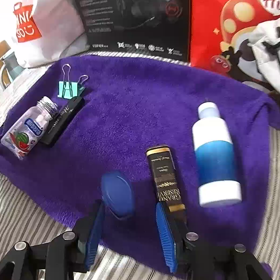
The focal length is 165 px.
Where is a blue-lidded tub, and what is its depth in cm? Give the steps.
Location: (117, 195)
Endpoints: (111, 172), (123, 218)
Size in the image = √((123 - 111)² + (218 - 172)²) = 48 px
True size ≈ 3.7 cm
Depth = focal length × true size / size in the image = 165 × 3.7 / 48 = 12.7 cm
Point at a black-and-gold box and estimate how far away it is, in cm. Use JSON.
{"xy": [164, 178], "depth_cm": 14.1}
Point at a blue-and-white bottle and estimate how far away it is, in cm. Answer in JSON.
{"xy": [215, 155], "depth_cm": 11.9}
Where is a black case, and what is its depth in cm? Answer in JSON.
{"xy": [63, 122], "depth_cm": 19.2}
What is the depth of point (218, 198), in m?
0.105
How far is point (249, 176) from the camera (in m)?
0.128
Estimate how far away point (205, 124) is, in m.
0.133
